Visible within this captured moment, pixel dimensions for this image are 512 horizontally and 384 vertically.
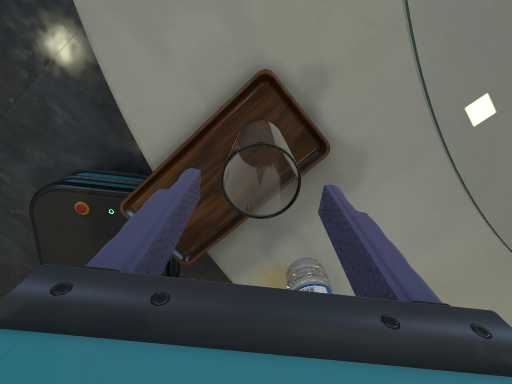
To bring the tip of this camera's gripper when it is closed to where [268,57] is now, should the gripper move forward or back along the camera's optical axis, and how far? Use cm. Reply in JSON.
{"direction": "forward", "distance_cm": 12.0}

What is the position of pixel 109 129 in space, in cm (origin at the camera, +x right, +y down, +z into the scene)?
(-58.6, -25.0, 111.3)

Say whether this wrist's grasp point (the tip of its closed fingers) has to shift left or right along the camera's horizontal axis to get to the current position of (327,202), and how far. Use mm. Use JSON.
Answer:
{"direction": "right", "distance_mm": 45}

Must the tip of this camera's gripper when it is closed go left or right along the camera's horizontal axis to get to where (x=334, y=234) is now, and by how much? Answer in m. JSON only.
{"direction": "right", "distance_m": 0.044}

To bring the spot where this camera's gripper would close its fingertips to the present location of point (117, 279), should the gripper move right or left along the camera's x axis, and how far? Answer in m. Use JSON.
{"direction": "left", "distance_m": 0.040}

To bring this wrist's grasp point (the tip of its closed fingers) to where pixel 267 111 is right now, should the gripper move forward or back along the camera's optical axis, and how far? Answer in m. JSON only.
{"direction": "forward", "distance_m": 0.137}

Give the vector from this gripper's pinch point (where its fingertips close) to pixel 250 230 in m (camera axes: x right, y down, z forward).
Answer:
(-0.012, 0.057, 0.206)

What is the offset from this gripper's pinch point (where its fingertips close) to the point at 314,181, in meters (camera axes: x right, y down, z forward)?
(0.077, -0.014, 0.177)

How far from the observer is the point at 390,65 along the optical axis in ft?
1.08

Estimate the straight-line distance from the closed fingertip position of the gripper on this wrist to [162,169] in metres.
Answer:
0.20

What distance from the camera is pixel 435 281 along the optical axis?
44.7cm

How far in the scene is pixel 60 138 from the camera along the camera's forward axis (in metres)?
1.13

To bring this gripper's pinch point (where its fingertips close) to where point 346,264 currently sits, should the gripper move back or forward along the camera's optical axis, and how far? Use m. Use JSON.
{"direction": "back", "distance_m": 0.063}

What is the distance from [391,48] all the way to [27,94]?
128.9cm

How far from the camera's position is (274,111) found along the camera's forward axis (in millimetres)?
345

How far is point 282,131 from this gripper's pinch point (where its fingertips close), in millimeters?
168

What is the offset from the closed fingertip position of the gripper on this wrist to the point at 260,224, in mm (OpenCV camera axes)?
(3, 48, 202)

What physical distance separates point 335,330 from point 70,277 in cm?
6.8

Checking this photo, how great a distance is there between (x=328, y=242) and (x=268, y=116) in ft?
0.68

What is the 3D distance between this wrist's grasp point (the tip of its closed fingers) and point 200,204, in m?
0.20
